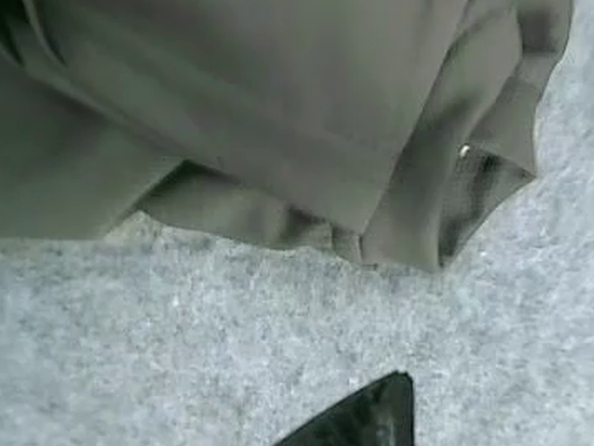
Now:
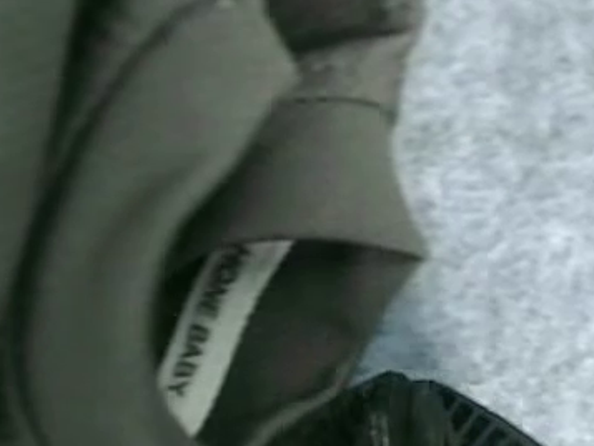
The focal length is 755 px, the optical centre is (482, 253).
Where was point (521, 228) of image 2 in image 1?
[580, 161]
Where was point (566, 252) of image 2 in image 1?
out of view
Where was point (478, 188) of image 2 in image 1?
[560, 134]
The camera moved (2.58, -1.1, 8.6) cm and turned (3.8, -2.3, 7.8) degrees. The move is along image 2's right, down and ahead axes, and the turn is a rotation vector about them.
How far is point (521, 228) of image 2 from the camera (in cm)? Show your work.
In image 1: (580, 161)
Lens distortion: small
Without the rotation = (580, 161) rotated by (-3.8, 2.3, -7.8) degrees = (600, 196)
Shift in x = 600 - 521 = 79 px
Pixels from centre = 600 - 482 = 118 px
Depth = (focal length · move right - pixels from centre · move ahead) / shift = (755 · 2.58 - 118 · 8.6) / 79 = (1947.9 - 1014.8) / 79 = 933.1 / 79 = 11.8 cm
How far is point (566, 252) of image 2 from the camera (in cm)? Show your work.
In image 1: out of view, so can't triangulate
Depth by eye ≈ 11.6 cm
